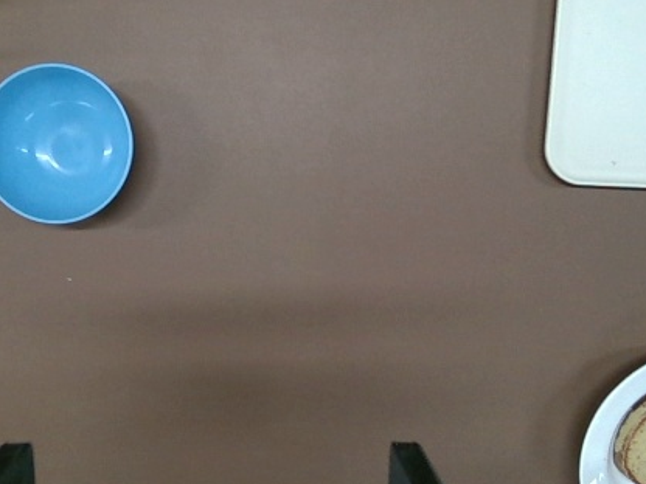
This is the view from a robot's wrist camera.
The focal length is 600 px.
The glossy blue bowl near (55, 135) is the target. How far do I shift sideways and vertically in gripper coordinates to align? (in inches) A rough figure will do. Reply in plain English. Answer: The in-plane displacement from the gripper axis to the glossy blue bowl near (55, 135) amounts to 7 inches to the left and 4 inches up.
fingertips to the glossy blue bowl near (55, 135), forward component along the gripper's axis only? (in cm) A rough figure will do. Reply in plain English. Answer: Along the gripper's pointing direction, the glossy blue bowl near (55, 135) lies ahead of the fingertips by 39 centimeters.
